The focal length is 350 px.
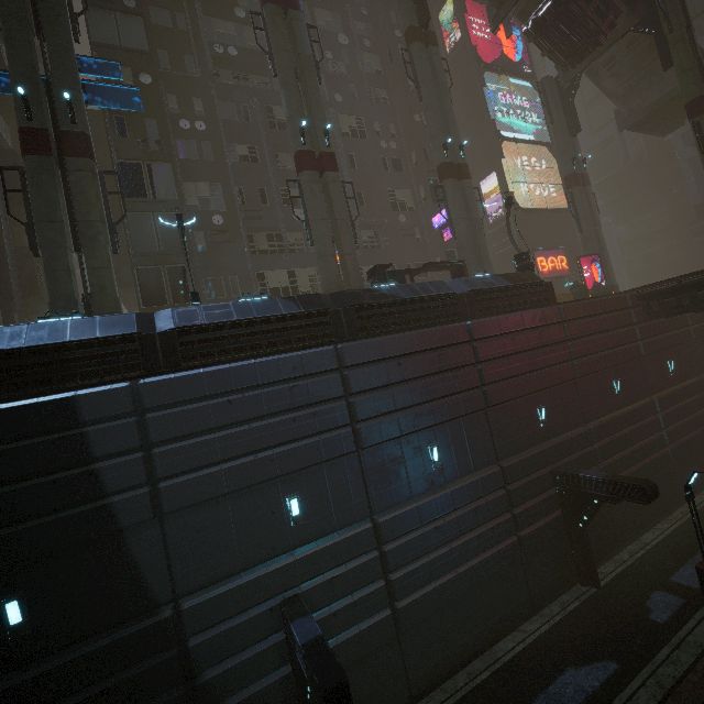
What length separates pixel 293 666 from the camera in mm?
9633

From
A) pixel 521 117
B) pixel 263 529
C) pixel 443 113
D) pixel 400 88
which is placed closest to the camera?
pixel 263 529

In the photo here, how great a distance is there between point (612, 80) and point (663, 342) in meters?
21.2

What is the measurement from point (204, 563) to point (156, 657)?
220 centimetres

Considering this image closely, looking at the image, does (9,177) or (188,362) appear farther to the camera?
(9,177)

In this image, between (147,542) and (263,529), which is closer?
(147,542)

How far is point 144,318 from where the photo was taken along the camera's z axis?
35.2 ft

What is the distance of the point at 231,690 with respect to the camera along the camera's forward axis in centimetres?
932

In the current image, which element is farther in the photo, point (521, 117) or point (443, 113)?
point (521, 117)

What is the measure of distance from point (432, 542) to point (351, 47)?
3548 cm

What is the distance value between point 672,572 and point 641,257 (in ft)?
163

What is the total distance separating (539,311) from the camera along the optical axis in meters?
16.5

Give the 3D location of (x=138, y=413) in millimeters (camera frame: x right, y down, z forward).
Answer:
(-5793, 1653, 9531)

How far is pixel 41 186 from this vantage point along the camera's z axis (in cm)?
1283

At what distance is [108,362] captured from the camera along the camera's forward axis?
31.8ft

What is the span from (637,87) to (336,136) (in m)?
23.3

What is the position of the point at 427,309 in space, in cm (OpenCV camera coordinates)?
(315, -177, 1473)

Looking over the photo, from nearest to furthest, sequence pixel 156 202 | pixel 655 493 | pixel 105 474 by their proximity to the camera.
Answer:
pixel 105 474 < pixel 655 493 < pixel 156 202

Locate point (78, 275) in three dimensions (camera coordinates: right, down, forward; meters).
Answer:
(-29.05, -8.12, 37.41)

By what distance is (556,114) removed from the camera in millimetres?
27266

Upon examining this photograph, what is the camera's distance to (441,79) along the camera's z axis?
22391mm

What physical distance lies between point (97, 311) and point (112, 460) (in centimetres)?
666

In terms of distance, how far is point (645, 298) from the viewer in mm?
19797
